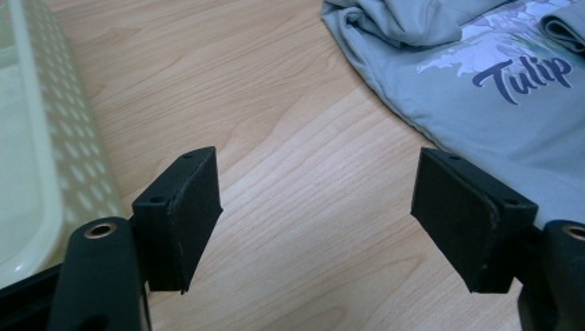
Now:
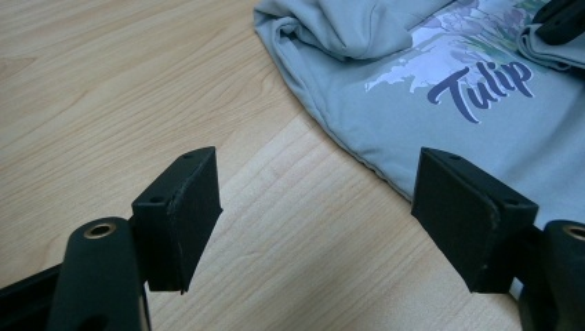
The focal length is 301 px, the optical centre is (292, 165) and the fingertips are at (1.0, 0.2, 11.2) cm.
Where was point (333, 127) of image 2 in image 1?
[389, 96]
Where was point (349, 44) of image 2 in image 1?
[408, 31]
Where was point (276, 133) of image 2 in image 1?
[340, 98]
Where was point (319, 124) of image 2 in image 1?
[377, 94]
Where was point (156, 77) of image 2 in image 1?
[238, 49]
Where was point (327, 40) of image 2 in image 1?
[387, 28]
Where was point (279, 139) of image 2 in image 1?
[342, 104]
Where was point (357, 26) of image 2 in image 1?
[416, 16]
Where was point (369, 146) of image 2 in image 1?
[420, 112]
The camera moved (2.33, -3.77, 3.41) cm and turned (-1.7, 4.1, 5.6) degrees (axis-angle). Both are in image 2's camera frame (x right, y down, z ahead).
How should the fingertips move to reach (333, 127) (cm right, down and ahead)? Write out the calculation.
In image 1: (389, 96)
Lens distortion: small
With the camera's turn undone = (389, 96) rotated by (1.7, -4.1, -5.6) degrees = (359, 80)
Parallax in y = 80 - 127 = -47 px
Pixels from centre = 80 - 165 = -85 px
Depth = (focal length * move down - pixels from centre * move ahead) / parallax = (301 * (-3.77) - (-85) * 3.41) / (-47) = (-1134.77 - (-289.85)) / (-47) = -844.92 / (-47) = 18.0 cm
Right of the camera = (x - centre x) * depth / focal length = (333 - 292) * 18.0 / 301 = 2.5 cm
Down from the camera = (y - centre y) * depth / focal length = (127 - 165) * 18.0 / 301 = -2.3 cm
Offset = (right, down, depth) - fingertips = (2.5, -2.3, 18.0) - (1.0, 0.2, 11.2) = (1.5, -2.5, 6.8) cm
Between the fingers? no
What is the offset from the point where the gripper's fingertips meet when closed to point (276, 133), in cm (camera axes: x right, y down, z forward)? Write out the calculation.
In image 1: (340, 98)
Lens distortion: small
With the camera's turn undone = (340, 98) rotated by (1.7, -4.1, -5.6) degrees = (311, 86)
Parallax in y = 86 - 133 = -47 px
Pixels from centre = 86 - 165 = -79 px
Depth = (focal length * move down - pixels from centre * move ahead) / parallax = (301 * (-3.77) - (-79) * 3.41) / (-47) = (-1134.77 - (-269.39)) / (-47) = -865.38 / (-47) = 18.4 cm
Right of the camera = (x - centre x) * depth / focal length = (276 - 292) * 18.4 / 301 = -1.0 cm
Down from the camera = (y - centre y) * depth / focal length = (133 - 165) * 18.4 / 301 = -2.0 cm
Offset = (right, down, depth) - fingertips = (-1.0, -2.0, 18.4) - (1.0, 0.2, 11.2) = (-2.0, -2.2, 7.2) cm
Between the fingers? no
